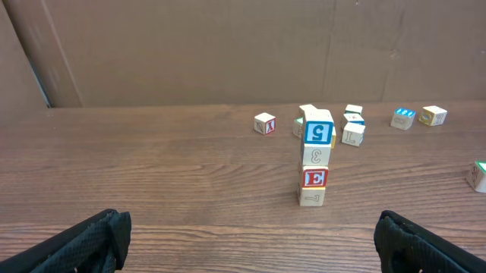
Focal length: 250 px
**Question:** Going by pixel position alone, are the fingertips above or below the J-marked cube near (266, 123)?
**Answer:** The fingertips appear below the J-marked cube near (266, 123) in the 2D image.

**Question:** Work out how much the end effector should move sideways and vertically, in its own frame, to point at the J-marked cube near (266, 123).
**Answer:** Move the gripper 4.1 centimetres right and 11.2 centimetres down.

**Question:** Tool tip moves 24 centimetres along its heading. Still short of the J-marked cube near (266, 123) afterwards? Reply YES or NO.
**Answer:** YES

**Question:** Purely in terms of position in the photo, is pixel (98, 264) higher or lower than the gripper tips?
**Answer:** In the photo, pixel (98, 264) appears lower than the gripper tips.

